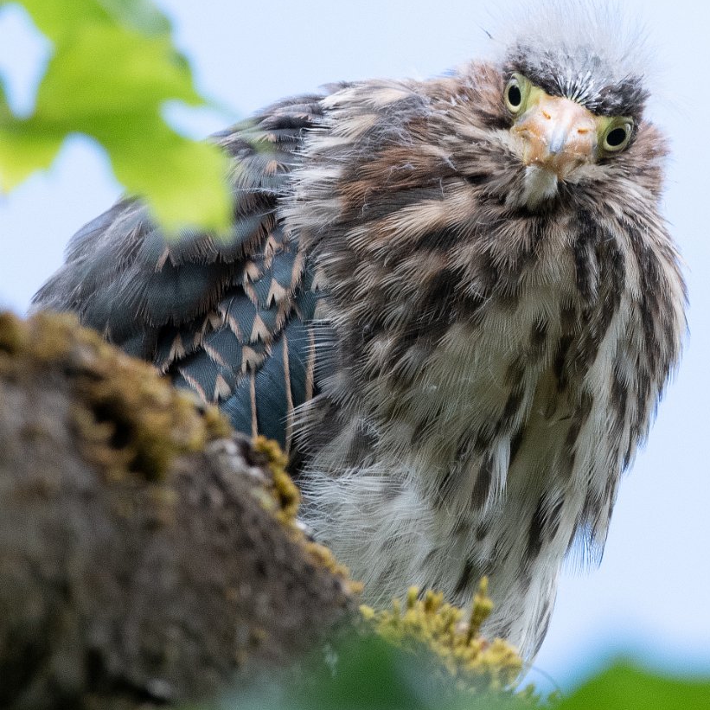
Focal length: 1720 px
Prompt: If I'm looking through this camera, how far away is the bird in cm?
Response: 42.8

Prompt: If I'm looking through this camera, how far away is the spot at (120, 273) in cm?
Response: 45.7

Prompt: If I'm looking through this camera, how far away is the spot at (441, 201) in cm?
Response: 44.4

Prompt: If I'm looking through this camera, how far away is the spot at (392, 357) in cm?
Response: 42.3

